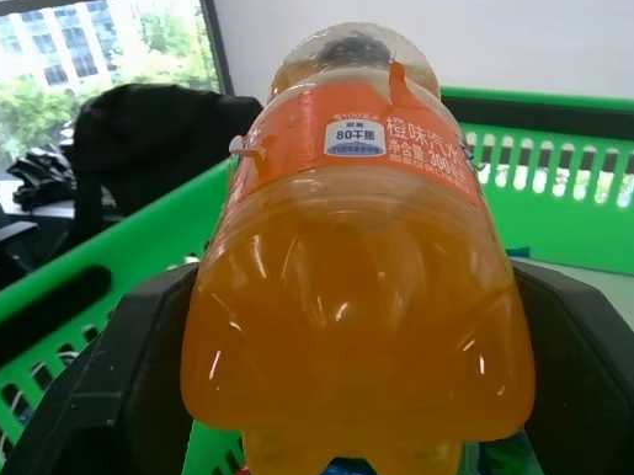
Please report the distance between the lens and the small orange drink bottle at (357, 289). about 7.2 centimeters
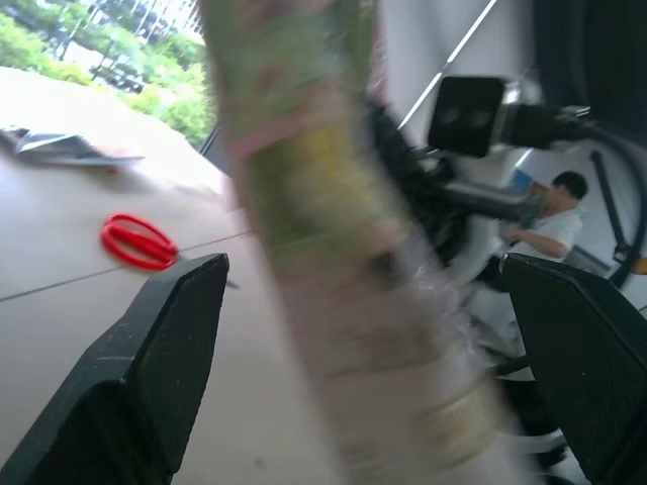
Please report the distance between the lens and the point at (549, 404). about 8.1 centimeters
